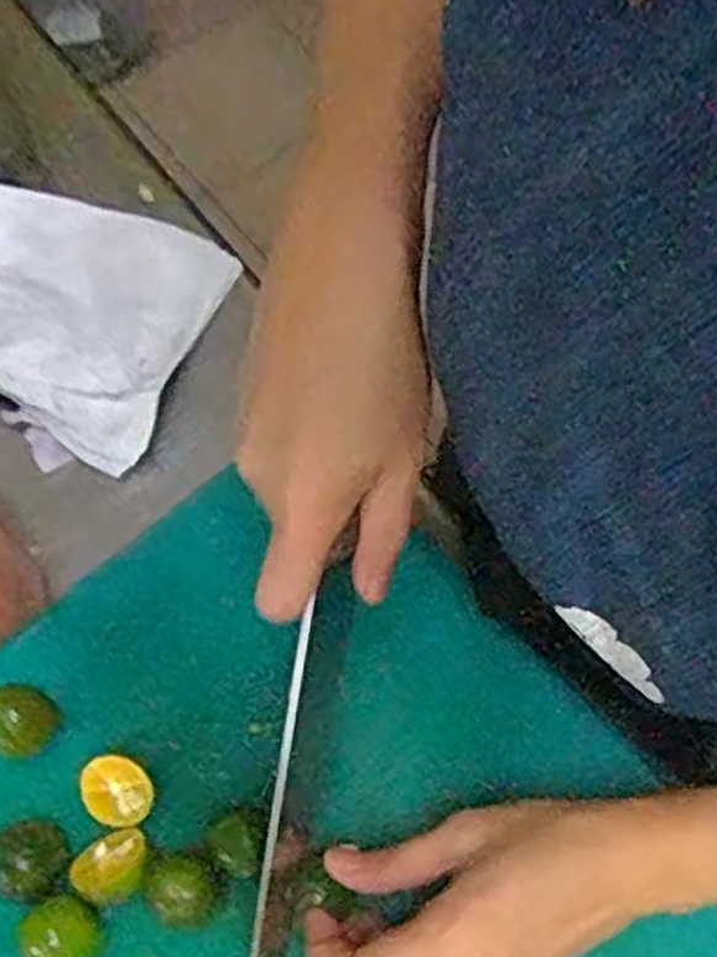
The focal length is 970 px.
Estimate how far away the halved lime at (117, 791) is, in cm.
36.3
